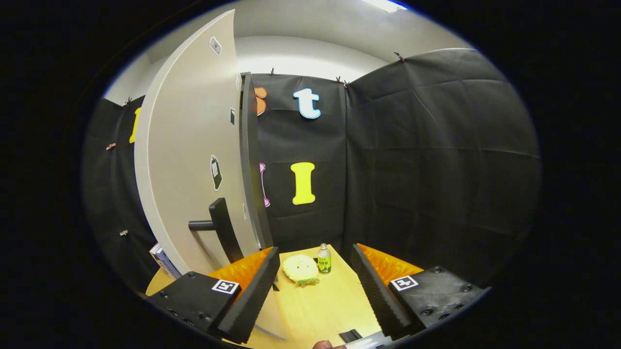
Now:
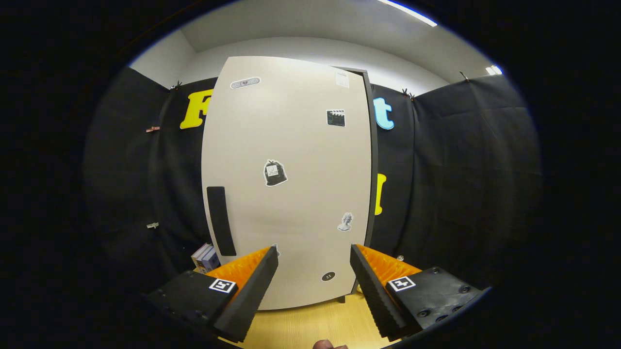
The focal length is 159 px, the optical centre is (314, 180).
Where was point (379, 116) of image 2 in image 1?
[303, 106]
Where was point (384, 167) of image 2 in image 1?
[310, 155]
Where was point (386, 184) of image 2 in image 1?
[315, 171]
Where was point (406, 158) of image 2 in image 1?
[336, 144]
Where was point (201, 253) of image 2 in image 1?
[157, 247]
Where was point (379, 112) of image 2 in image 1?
[304, 102]
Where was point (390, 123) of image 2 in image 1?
[316, 112]
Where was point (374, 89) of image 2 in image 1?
[301, 81]
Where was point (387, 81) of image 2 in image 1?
[320, 71]
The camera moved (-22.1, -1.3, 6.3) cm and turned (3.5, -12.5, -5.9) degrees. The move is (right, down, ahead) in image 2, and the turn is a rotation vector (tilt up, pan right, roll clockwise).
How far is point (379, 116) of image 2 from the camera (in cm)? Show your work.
Same point in image 1: (303, 106)
Lens distortion: too large to triangulate
Estimated depth ≈ 87.5 cm
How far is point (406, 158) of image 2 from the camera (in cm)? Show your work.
Same point in image 1: (336, 144)
Lens distortion: too large to triangulate
Estimated depth ≈ 92.2 cm
